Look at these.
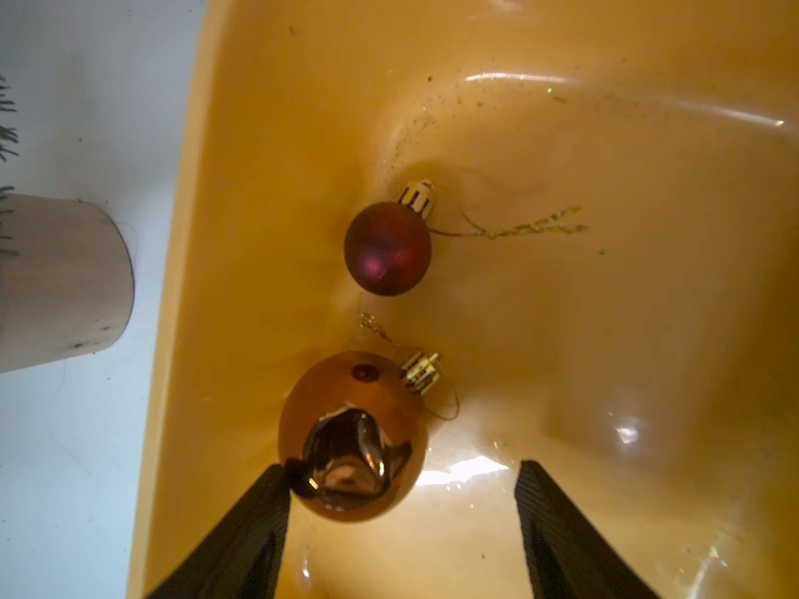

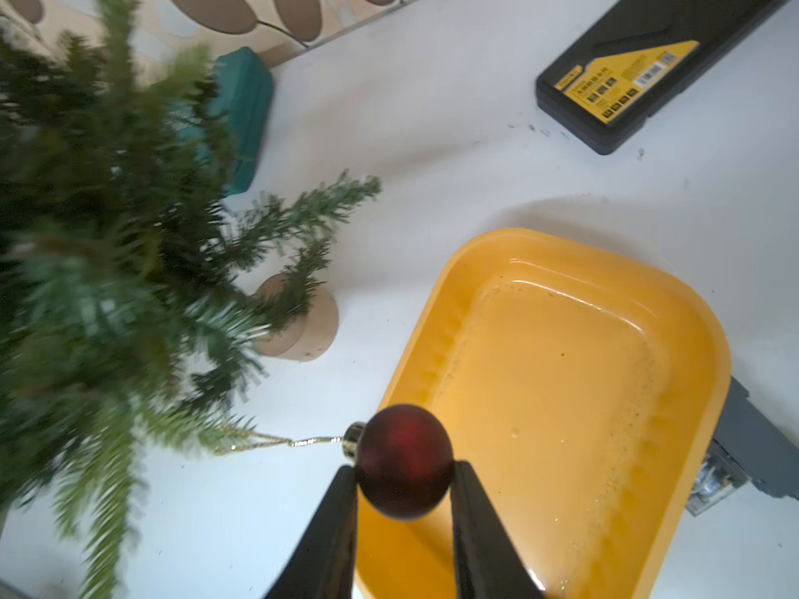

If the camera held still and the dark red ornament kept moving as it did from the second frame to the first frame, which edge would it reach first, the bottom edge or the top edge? the top edge
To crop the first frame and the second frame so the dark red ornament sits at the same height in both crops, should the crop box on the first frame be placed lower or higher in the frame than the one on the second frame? higher
